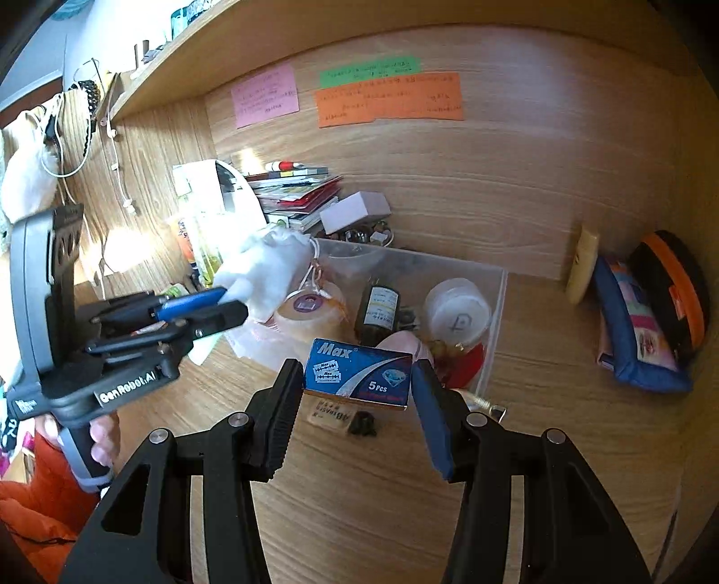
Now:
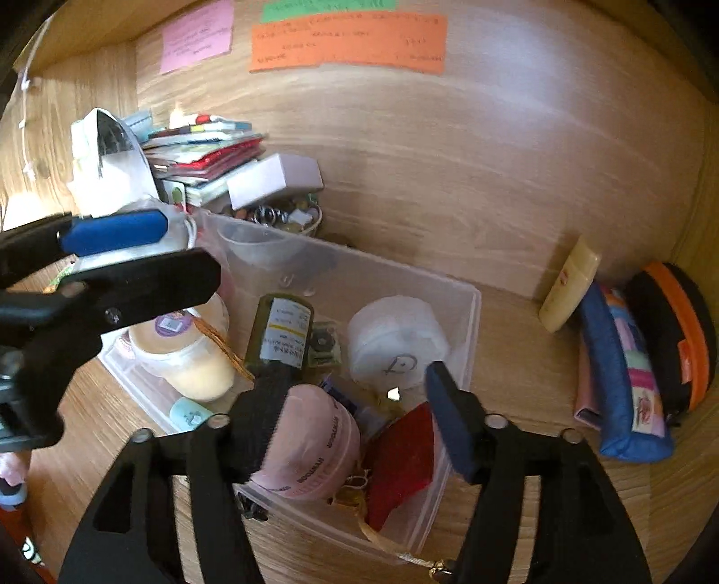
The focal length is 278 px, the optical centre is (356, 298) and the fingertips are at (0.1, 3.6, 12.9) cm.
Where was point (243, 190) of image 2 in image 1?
[335, 219]
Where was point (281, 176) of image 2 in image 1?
[364, 208]
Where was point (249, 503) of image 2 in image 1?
[363, 418]
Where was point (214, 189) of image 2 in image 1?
[311, 219]
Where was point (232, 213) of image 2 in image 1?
[326, 236]
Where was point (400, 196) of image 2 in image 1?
[446, 214]
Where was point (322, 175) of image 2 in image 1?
[389, 205]
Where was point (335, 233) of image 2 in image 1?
[402, 246]
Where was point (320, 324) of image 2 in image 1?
[404, 307]
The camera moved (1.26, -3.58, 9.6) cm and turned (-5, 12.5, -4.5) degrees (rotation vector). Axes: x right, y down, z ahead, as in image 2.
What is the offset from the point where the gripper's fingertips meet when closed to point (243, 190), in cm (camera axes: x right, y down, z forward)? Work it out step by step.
Match in image 1: (335, 219)
Lens distortion: too large to triangulate
Estimated depth ≈ 23.8 cm
Right of the camera ≈ -10.9 cm
Down from the camera ≈ -10.5 cm
Offset = (right, down, depth) - fingertips = (-10.9, -10.5, 23.8) - (0.1, 3.6, 12.9) = (-11.0, -14.1, 10.9) cm
Between the fingers? no
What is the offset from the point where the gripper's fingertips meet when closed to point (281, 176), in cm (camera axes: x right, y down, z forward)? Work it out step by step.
Match in image 1: (364, 208)
Lens distortion: too large to triangulate
Estimated depth ≈ 21.9 cm
Right of the camera ≈ -6.5 cm
Down from the camera ≈ -10.6 cm
Offset = (right, down, depth) - fingertips = (-6.5, -10.6, 21.9) - (0.1, 3.6, 12.9) = (-6.6, -14.2, 9.0) cm
Between the fingers? no
